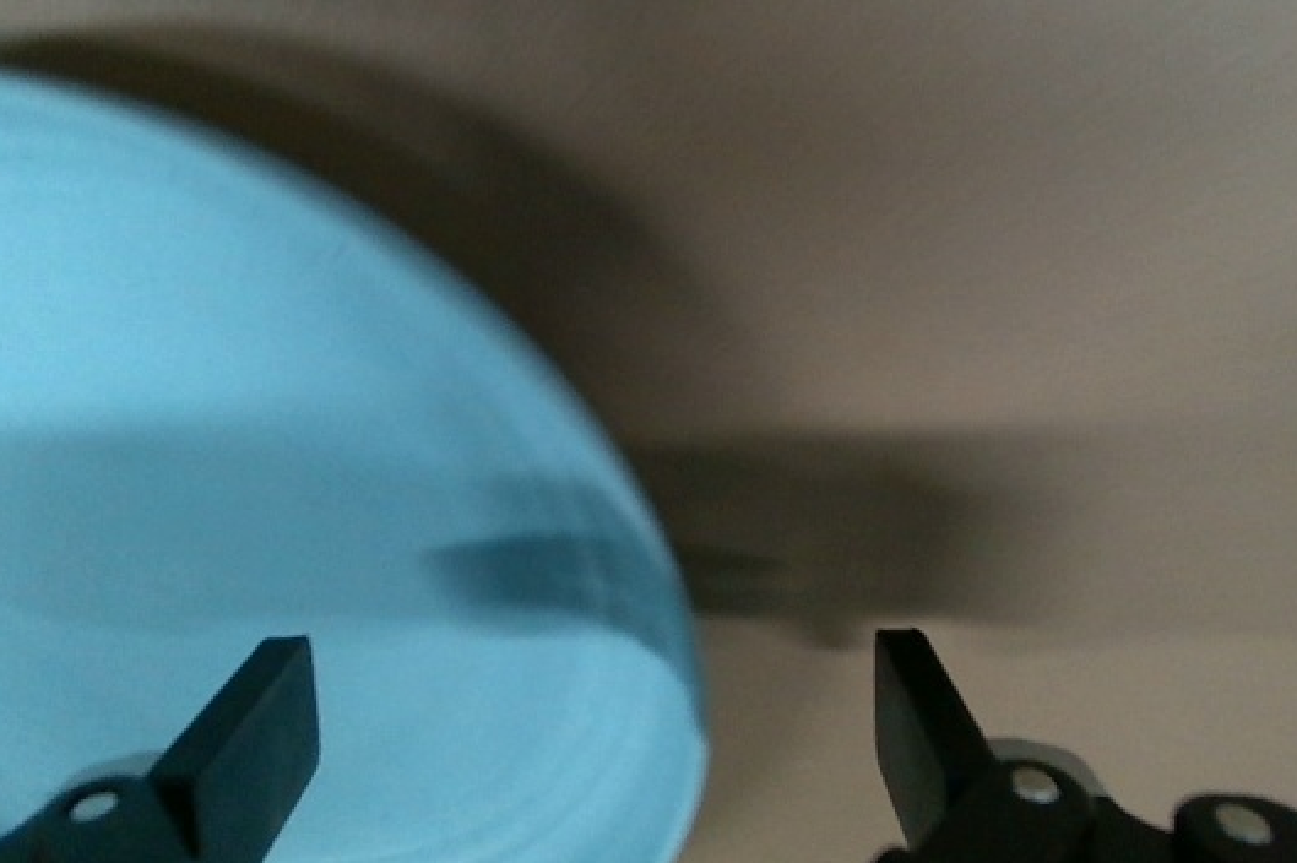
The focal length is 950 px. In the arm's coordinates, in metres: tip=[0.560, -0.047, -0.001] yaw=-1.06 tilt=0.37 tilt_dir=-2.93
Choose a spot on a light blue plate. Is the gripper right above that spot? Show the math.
Light blue plate: pixel (194, 415)
Going straight down, the gripper lands at: (600, 634)
Gap right in the image ≈ -0.067 m
Gap up in the image ≈ 0.040 m
Image right, in the arm's axes = (cos(yaw), sin(yaw)) = (cos(-1.06), sin(-1.06)) = (0.489, -0.872)
Image up, in the arm's axes = (-sin(yaw), cos(yaw)) = (0.872, 0.489)
Move = gap right × image right + gap up × image up = -0.067 × (0.489, -0.872) + 0.040 × (0.872, 0.489) = (0.002, 0.078) m
Goal = tip + move = (0.560, -0.047) + (0.002, 0.078) = (0.562, 0.031) m
Length of the move = √(0.002² + 0.078²) = 0.078 m
Lined up (within 0.02 m)? 0.078 ≥ 0.02, so no
